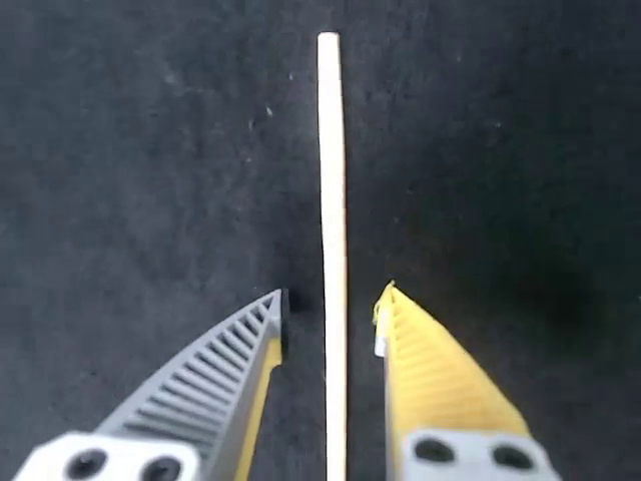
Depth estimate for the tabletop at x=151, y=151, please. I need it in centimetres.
11.8 centimetres

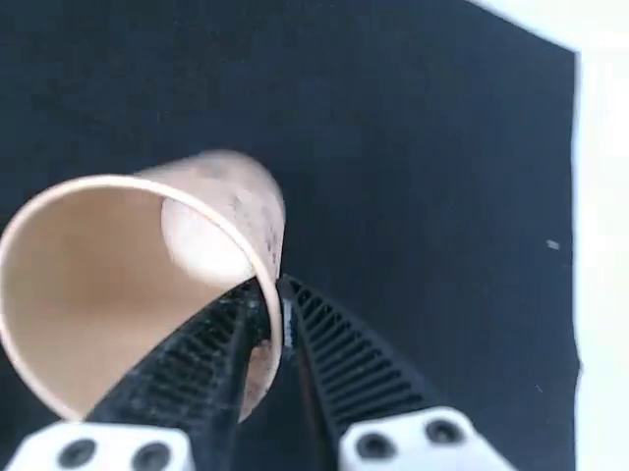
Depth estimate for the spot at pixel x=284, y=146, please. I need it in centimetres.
25.9 centimetres

